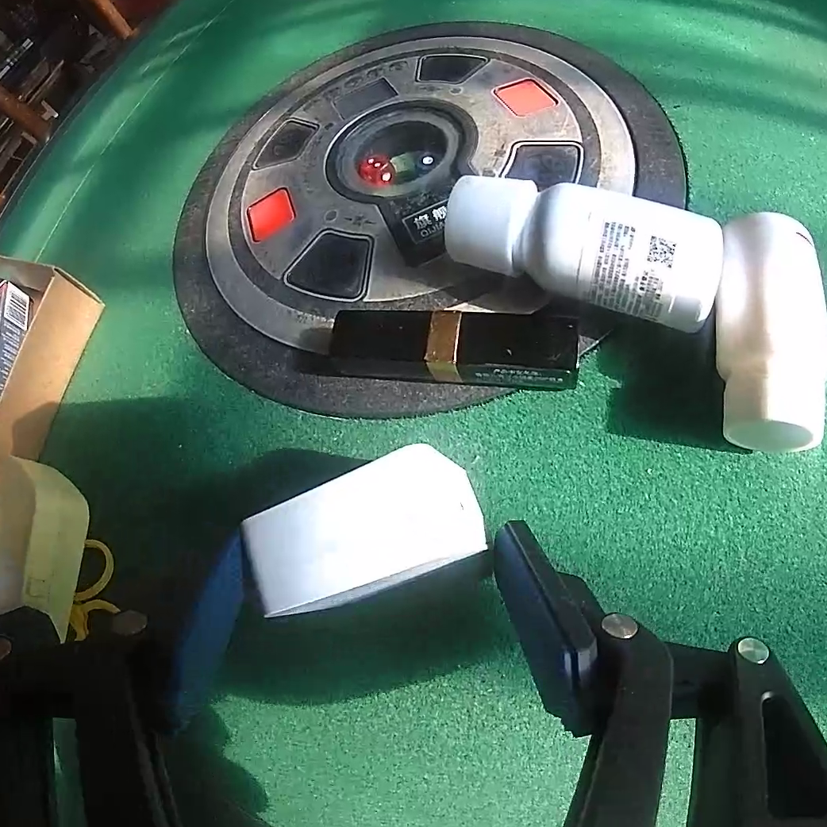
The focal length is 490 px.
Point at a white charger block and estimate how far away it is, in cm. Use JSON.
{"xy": [398, 517], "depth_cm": 9.6}
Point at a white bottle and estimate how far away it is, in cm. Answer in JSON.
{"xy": [622, 252], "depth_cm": 10.9}
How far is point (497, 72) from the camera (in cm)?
18.7
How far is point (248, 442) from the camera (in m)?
0.17
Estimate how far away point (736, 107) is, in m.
0.14
